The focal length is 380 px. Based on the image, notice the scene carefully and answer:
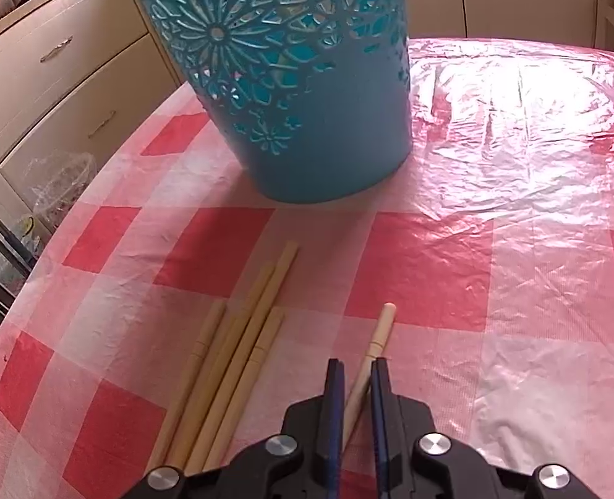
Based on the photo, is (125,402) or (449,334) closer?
(449,334)

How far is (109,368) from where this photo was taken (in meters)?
0.16

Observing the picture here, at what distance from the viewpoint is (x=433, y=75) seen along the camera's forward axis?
24.8 cm

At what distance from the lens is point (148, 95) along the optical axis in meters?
1.30

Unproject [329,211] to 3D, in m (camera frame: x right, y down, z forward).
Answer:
(0.011, -0.019, 0.187)

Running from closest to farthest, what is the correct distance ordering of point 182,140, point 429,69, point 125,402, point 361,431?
point 361,431 < point 125,402 < point 429,69 < point 182,140

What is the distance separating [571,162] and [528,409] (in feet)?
0.43

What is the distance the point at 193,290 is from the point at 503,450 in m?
0.15

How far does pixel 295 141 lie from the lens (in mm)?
164

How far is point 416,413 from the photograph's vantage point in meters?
0.09

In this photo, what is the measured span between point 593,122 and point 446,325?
0.17m

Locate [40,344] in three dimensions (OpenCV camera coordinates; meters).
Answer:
(-0.173, 0.055, 0.194)

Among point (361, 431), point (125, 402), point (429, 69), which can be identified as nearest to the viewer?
point (361, 431)

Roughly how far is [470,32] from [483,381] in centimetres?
106.9

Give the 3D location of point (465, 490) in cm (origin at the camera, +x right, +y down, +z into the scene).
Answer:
(2.8, 4.4, 5.5)

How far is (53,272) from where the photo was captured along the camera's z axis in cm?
23.7

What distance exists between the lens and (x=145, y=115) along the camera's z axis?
131.3 centimetres

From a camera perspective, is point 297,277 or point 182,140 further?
point 182,140

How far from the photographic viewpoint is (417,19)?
35.54 inches

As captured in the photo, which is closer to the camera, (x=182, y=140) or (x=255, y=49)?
(x=255, y=49)

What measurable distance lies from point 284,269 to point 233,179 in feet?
0.29

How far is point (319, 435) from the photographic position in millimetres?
80

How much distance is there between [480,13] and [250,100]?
1.00 m
